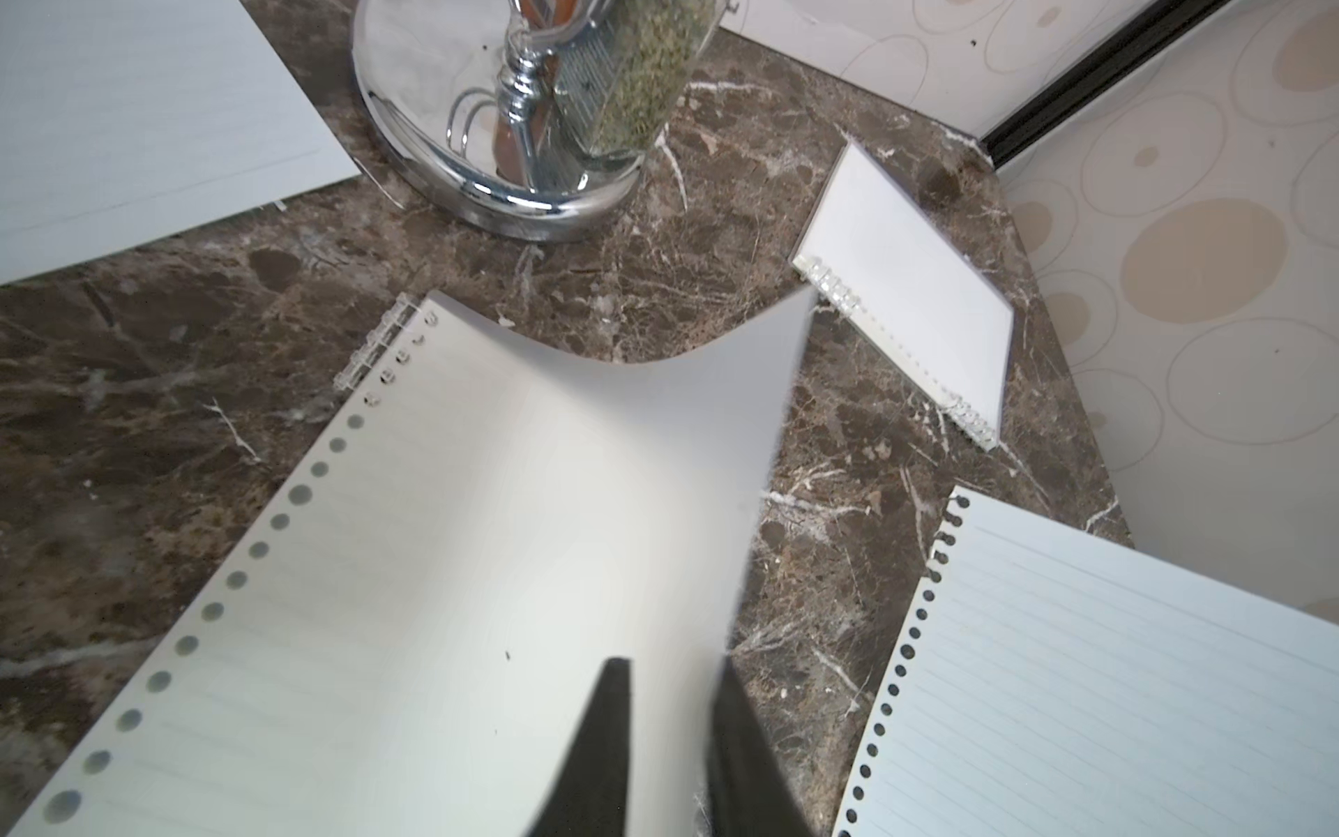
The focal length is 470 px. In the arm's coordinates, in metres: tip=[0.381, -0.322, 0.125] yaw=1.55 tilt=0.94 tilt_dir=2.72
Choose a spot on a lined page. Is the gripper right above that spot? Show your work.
Lined page: at (160, 129)
Going straight down, the gripper lands at: (537, 650)
Offset right in the image ≈ -0.157 m
Offset up in the image ≈ 0.172 m
Image right, in the arm's axes = (cos(yaw), sin(yaw)) = (cos(1.55), sin(1.55)) = (0.021, 1.000)
Image up, in the arm's axes = (-sin(yaw), cos(yaw)) = (-1.000, 0.021)
Move = offset right × image right + offset up × image up = -0.157 × (0.021, 1.000) + 0.172 × (-1.000, 0.021) = (-0.175, -0.153) m
Goal = tip + move = (0.381, -0.322) + (-0.175, -0.153) = (0.206, -0.475) m
Length of the move = √((-0.175)² + (-0.153)²) = 0.232 m
Lined up (within 0.02 m)? 0.232 ≥ 0.02, so no
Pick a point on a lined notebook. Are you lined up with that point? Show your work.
Lined notebook: at (471, 550)
Going straight down, the gripper lands at: (537, 650)
Offset right in the image ≈ -0.028 m
Offset up in the image ≈ 0.034 m
Image right, in the arm's axes = (cos(yaw), sin(yaw)) = (cos(1.55), sin(1.55)) = (0.021, 1.000)
Image up, in the arm's axes = (-sin(yaw), cos(yaw)) = (-1.000, 0.021)
Move = offset right × image right + offset up × image up = -0.028 × (0.021, 1.000) + 0.034 × (-1.000, 0.021) = (-0.035, -0.027) m
Goal = tip + move = (0.381, -0.322) + (-0.035, -0.027) = (0.346, -0.349) m
Length of the move = √((-0.035)² + (-0.027)²) = 0.044 m
Lined up (within 0.02 m)? 0.044 ≥ 0.02, so no
